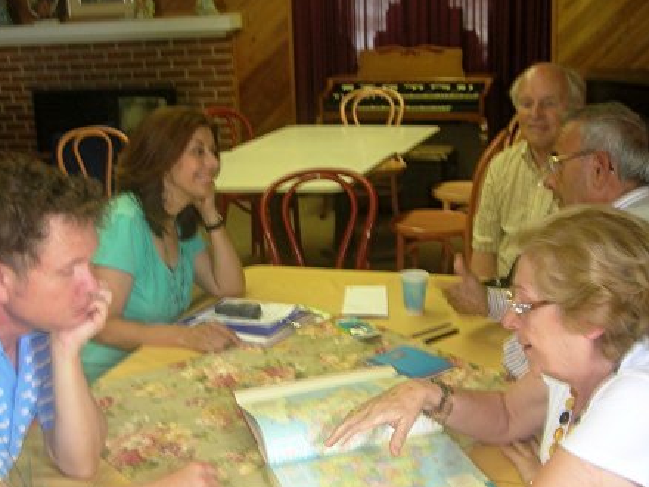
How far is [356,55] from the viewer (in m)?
6.67

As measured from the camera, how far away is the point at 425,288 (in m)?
2.11

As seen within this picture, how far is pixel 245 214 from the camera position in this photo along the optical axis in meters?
6.46

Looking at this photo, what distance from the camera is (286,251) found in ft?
16.5

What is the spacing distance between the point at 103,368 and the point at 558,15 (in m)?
4.88

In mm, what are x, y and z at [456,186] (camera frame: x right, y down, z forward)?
(723, -311, 4801)

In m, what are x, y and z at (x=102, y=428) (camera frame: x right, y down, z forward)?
(-0.37, 0.31, 1.47)

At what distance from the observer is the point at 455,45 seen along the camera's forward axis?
6418 millimetres

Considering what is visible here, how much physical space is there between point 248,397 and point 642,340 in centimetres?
67

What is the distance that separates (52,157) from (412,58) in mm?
2881

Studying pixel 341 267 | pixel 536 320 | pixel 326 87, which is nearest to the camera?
pixel 536 320

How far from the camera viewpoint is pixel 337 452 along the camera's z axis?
1390mm

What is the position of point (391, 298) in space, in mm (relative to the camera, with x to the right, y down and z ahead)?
(171, 141, 2235)

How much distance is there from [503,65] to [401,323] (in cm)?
464

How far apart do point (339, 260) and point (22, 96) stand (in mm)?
5326

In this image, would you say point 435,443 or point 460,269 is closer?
point 435,443

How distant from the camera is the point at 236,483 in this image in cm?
135

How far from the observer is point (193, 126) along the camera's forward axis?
2381 millimetres

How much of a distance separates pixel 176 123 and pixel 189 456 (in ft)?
3.75

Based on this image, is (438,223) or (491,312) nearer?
(491,312)

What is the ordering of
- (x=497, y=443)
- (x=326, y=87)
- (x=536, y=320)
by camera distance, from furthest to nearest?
1. (x=326, y=87)
2. (x=497, y=443)
3. (x=536, y=320)

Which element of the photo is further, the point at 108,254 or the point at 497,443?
the point at 108,254

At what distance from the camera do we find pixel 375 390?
1533mm
